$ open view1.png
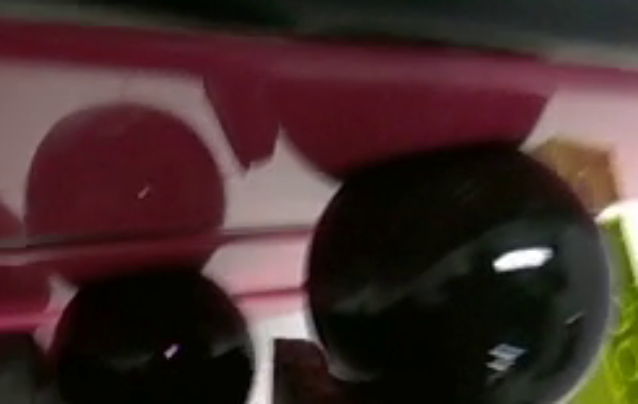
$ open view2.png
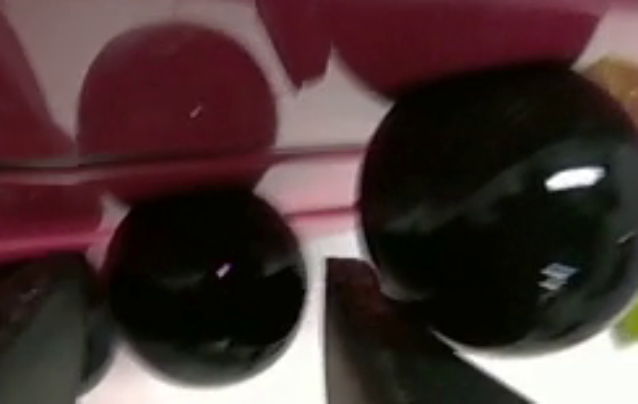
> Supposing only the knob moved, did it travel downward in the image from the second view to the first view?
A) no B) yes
B
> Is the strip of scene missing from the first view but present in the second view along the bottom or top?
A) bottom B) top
A
